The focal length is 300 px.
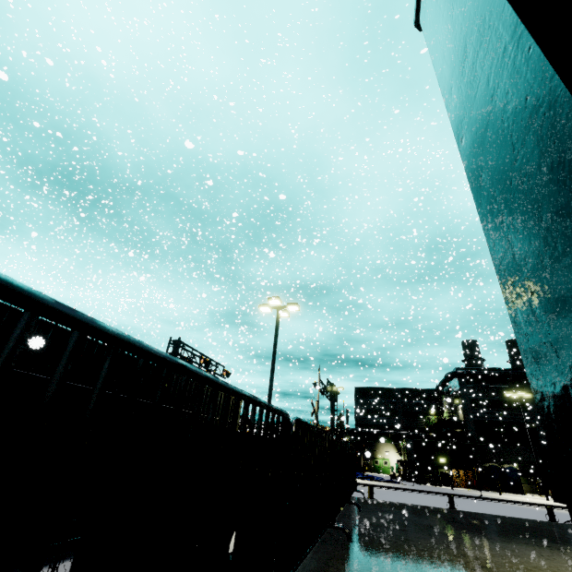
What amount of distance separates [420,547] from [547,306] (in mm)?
3267

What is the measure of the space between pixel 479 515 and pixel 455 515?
0.67 m

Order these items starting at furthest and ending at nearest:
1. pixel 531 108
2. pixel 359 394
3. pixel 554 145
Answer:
pixel 359 394, pixel 531 108, pixel 554 145

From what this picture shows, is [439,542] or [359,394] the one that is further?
[359,394]

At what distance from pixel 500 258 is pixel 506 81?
2.82ft

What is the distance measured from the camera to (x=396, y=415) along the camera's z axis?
56693 mm

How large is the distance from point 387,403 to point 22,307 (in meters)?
65.6

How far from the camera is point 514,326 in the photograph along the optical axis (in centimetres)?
148

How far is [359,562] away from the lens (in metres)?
2.48

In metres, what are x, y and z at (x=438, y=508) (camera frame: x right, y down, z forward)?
(3.04, 4.44, 5.83)

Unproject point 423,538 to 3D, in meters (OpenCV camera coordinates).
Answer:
(1.61, 2.97, 3.45)

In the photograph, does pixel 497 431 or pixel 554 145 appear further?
pixel 497 431

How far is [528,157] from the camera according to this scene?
1259mm

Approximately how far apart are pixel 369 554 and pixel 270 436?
2227 millimetres

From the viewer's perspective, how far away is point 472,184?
1.93 m

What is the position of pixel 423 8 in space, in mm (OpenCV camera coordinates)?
(1393, -2797, 2982)

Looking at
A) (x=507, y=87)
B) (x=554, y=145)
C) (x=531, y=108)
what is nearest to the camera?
(x=554, y=145)

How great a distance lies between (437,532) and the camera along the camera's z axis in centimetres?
379

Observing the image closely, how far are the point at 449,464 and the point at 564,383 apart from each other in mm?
48435

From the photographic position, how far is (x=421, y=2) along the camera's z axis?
3.09 metres

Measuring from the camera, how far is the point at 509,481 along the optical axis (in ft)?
113

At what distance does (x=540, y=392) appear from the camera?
1277 mm

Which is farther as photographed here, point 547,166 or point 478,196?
point 478,196
